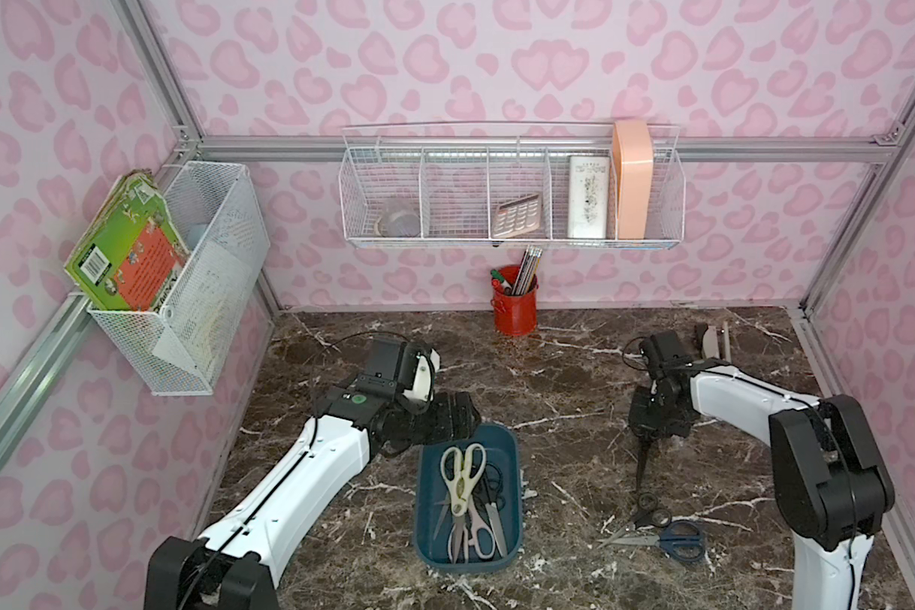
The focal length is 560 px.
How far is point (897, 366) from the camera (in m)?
1.018
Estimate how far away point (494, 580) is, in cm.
86.5
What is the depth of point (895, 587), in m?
0.852
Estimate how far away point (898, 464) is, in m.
1.009
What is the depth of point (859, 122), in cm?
95.8
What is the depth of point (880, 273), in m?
1.063
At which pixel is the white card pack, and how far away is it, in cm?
(588, 176), 93.4 cm
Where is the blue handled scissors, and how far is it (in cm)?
(649, 526), 91.8 cm
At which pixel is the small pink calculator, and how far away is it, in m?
(516, 217), 0.961 m
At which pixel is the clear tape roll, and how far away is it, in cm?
(395, 224), 94.5 cm
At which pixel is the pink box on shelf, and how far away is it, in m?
(633, 154), 0.826 m
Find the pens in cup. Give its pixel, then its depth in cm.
(529, 267), 113.9 cm
